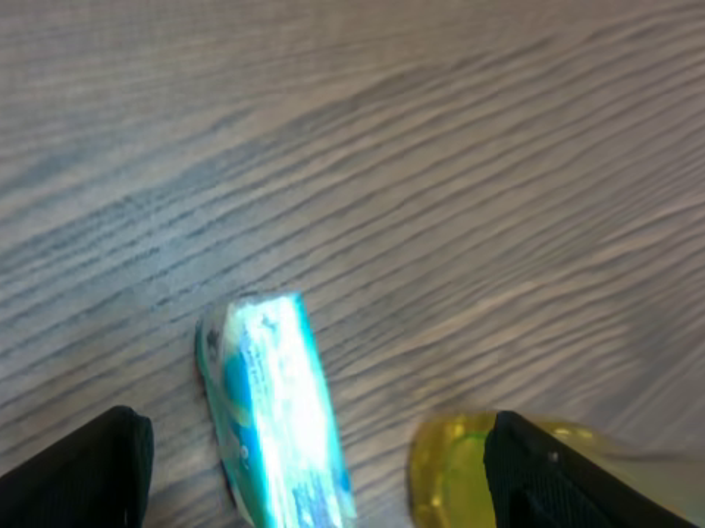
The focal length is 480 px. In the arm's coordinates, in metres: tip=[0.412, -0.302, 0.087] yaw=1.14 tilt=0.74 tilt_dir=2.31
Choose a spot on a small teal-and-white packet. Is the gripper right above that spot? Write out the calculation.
Small teal-and-white packet: at (273, 418)
Where the gripper would land: (258, 415)
Error right in the picture ≈ 0.004 m
Error up in the picture ≈ 0.000 m
Picture right, in the arm's axes = (cos(yaw), sin(yaw)) = (cos(1.14), sin(1.14)) = (0.418, 0.909)
Picture up, in the arm's axes = (-sin(yaw), cos(yaw)) = (-0.909, 0.418)
Move = error right × picture right + error up × picture up = 0.004 × (0.418, 0.909) + 0.000 × (-0.909, 0.418) = (0.002, 0.004) m
Goal = tip + move = (0.412, -0.302) + (0.002, 0.004) = (0.414, -0.298) m
Distance to move = √(0.002² + 0.004²) = 0.004 m
Lined up (within 0.02 m)? 0.004 < 0.02, so yes
